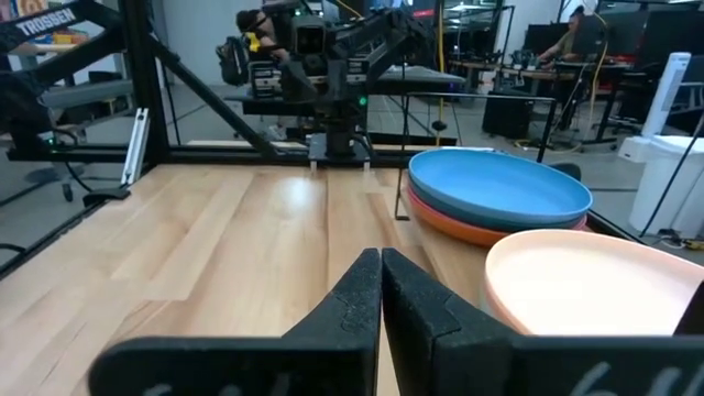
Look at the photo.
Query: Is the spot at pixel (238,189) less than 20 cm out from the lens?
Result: No
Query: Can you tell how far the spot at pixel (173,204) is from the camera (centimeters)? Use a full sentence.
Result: The camera is separated from the spot at pixel (173,204) by 54.1 cm.
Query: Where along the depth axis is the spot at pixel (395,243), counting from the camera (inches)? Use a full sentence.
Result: From where the picture was taken, the spot at pixel (395,243) is about 18.1 in away.
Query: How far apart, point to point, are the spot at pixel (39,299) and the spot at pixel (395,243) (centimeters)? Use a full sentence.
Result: The real-world distance between the spot at pixel (39,299) and the spot at pixel (395,243) is approximately 37.7 cm.
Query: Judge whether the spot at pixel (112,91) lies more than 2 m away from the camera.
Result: Yes
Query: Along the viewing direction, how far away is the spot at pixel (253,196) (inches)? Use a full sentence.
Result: In this image, the depth of the spot at pixel (253,196) is roughly 22.8 in.
